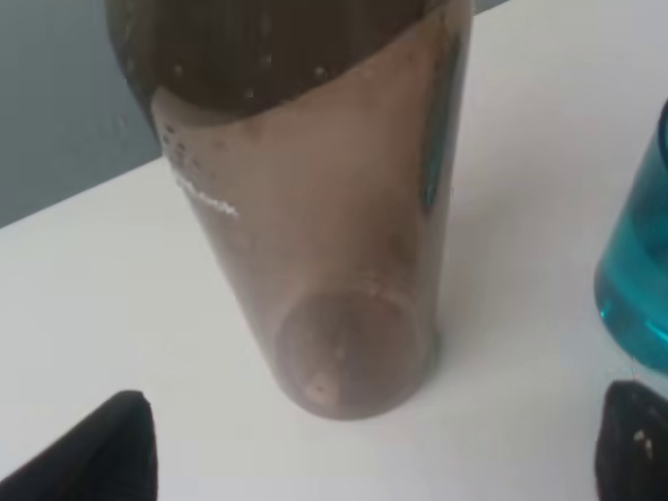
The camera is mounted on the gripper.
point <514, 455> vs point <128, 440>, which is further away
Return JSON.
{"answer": "point <514, 455>"}

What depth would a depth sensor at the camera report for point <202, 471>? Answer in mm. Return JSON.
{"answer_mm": 241}

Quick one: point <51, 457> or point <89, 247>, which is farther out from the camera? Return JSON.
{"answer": "point <89, 247>"}

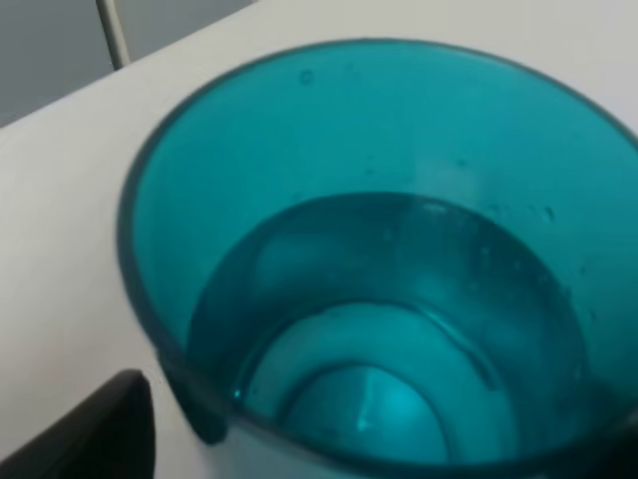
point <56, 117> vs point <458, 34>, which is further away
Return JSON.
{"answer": "point <458, 34>"}

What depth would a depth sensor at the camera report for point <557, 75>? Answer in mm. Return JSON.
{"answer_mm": 262}

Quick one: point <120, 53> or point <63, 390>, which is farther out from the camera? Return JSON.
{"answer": "point <120, 53>"}

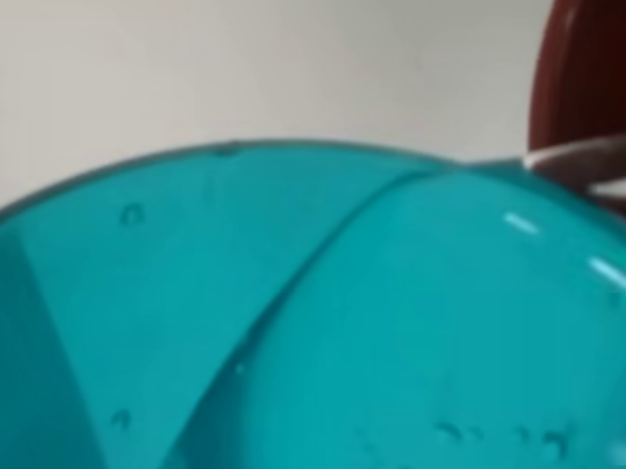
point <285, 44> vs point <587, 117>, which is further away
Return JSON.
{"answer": "point <285, 44>"}

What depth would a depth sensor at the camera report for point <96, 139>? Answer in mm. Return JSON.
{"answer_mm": 373}

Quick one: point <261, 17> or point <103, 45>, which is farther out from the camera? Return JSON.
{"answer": "point <103, 45>"}

